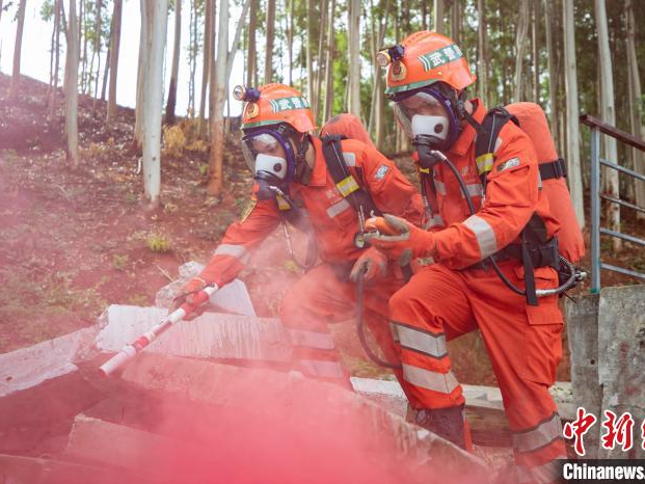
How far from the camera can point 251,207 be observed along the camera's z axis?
442 cm

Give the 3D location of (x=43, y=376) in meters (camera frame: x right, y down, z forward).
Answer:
(-1.60, 0.77, 3.56)

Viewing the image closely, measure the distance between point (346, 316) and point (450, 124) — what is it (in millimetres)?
1711

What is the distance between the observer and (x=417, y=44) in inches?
136

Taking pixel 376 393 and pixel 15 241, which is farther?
pixel 15 241

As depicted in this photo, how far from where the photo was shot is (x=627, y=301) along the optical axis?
12.9 ft

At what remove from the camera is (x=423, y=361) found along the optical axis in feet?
10.2

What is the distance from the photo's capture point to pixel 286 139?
13.3ft

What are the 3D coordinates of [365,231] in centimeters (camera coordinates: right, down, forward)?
(22, -6, 312)

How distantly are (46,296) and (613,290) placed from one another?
234 inches

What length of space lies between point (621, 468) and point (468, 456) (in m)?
1.79

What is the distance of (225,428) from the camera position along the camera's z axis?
279 centimetres

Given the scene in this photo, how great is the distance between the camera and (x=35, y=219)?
8903 millimetres

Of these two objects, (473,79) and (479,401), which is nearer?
(473,79)

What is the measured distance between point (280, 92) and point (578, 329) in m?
2.75

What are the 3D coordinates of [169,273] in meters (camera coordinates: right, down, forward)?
(-2.07, 0.43, 8.39)

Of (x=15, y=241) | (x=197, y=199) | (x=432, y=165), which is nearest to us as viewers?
(x=432, y=165)

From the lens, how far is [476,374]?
882 cm

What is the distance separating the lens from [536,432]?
3017mm

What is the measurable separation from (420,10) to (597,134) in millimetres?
23040

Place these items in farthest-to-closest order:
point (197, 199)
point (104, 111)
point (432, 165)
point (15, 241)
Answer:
point (104, 111), point (197, 199), point (15, 241), point (432, 165)

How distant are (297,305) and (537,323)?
1654 mm
